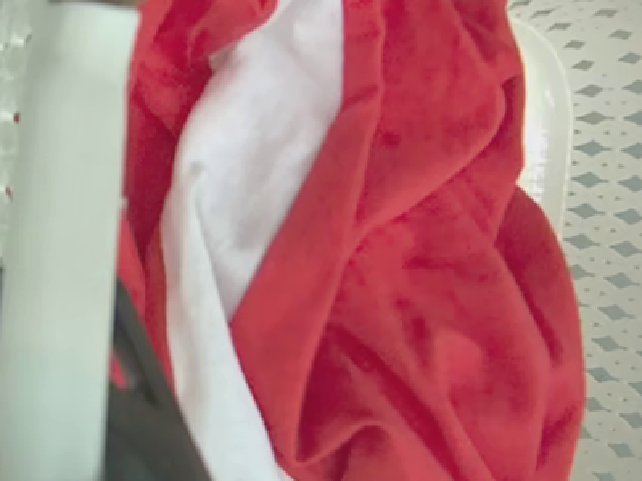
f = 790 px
Point (329, 158) appears at a camera distance of 6.5 inches.
In the real scene, point (329, 158) and point (298, 238) are separated by 0.7 inches, point to point.
The camera is separated from point (407, 468) by 6.6 inches.
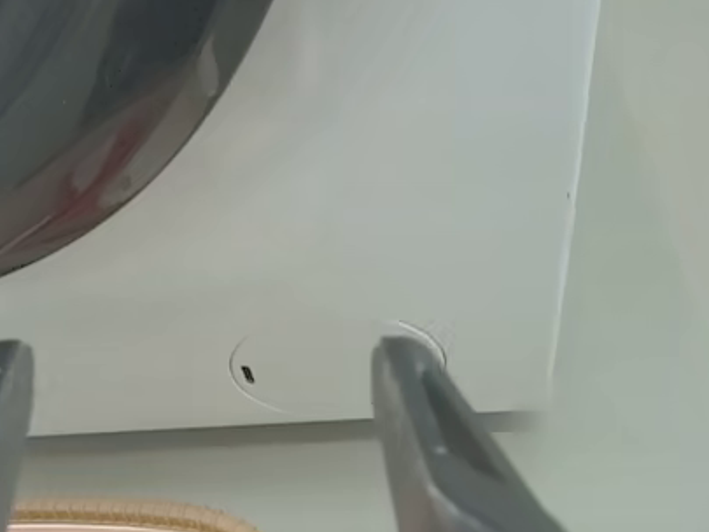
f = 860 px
Point (298, 153) appears at a camera distance of 13.4 inches.
In the real scene, point (464, 247) and point (350, 361) are separated by 3.8 inches, point to point.
The camera is separated from point (240, 69) by 12.1 inches.
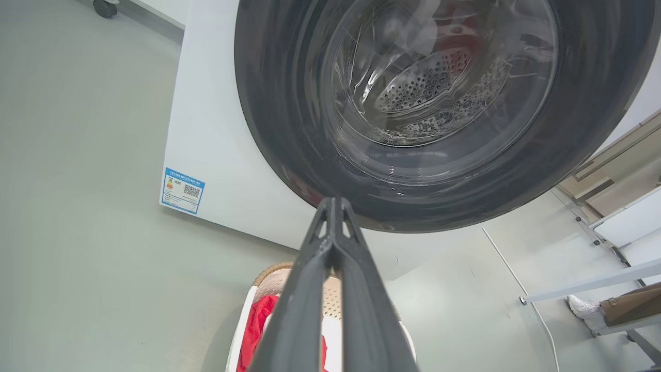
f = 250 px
The basket at pixel (273, 279) appears at a camera distance of 16.1 inches.
In the real scene, point (413, 42) and the basket at pixel (273, 279) are separated by 15.9 inches, point to point.
The camera is separated from point (412, 56) by 13.7 inches.
